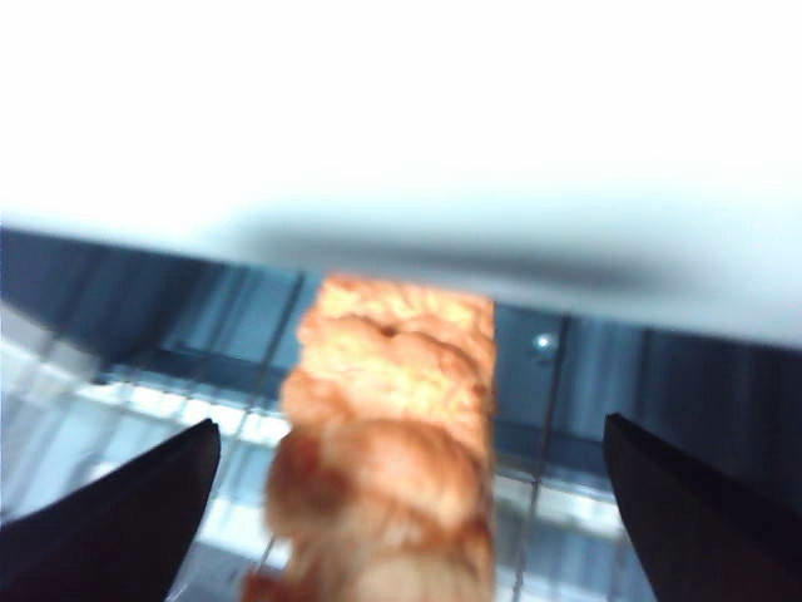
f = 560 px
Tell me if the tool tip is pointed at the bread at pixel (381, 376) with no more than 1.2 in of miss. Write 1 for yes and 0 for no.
1
